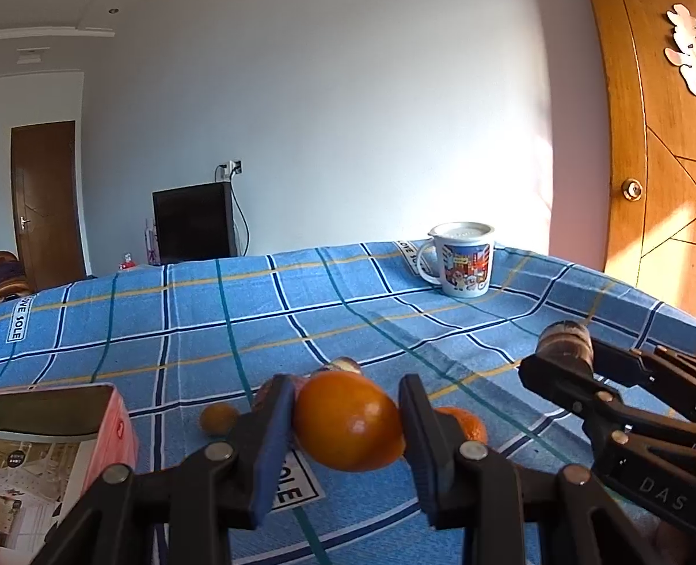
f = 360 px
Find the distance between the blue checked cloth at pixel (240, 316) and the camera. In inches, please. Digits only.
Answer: 16.6
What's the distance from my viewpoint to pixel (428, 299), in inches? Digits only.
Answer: 19.5
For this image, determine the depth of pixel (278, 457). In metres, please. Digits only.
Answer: 0.087
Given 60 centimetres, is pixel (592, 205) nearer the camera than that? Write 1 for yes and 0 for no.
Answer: 0
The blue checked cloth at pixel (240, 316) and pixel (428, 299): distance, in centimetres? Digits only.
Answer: 26.0
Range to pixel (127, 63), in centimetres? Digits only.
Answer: 219.4
